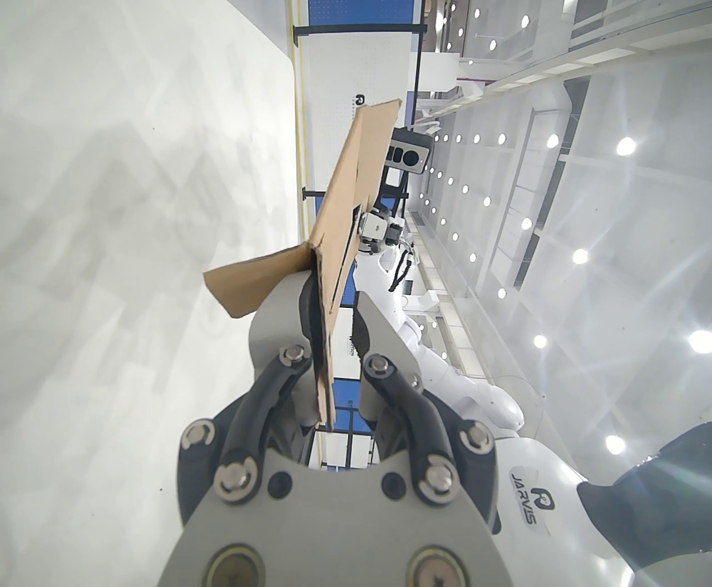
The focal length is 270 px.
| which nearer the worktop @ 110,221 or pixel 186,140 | The worktop @ 110,221 |
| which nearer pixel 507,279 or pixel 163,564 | Pixel 163,564 |
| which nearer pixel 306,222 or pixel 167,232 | Pixel 167,232 |
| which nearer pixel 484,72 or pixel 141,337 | Pixel 141,337 |
